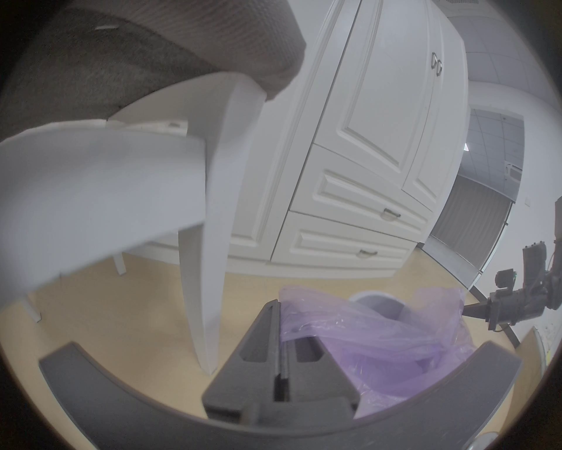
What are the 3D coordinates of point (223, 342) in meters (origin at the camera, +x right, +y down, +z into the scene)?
(-0.132, 0.270, 0.285)

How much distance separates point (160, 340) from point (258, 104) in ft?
1.42

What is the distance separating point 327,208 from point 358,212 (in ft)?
0.39

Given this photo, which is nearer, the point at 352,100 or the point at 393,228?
the point at 352,100

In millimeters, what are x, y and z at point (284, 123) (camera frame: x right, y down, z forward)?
(9, -229, 300)

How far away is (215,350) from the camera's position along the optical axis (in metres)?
0.16

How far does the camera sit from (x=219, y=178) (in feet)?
0.22

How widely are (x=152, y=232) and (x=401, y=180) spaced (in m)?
0.64

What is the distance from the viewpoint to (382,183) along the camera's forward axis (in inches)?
16.75

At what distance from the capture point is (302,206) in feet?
1.34

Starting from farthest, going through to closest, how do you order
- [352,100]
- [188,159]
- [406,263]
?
[406,263]
[352,100]
[188,159]

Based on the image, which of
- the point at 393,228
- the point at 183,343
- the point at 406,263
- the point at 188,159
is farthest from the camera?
the point at 406,263

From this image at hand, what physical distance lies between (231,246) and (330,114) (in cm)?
43.5

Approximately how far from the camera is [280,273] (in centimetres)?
52.9

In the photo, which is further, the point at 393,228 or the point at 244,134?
the point at 393,228

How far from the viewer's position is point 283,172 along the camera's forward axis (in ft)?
1.16

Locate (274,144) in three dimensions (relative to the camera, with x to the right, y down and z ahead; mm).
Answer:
(-14, -183, 319)

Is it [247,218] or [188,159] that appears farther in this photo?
[247,218]

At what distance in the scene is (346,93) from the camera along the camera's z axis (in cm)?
28.3

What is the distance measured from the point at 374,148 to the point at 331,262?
1.351 feet

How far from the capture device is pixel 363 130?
33.7cm

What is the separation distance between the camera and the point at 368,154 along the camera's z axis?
371mm

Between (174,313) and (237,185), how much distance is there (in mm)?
402
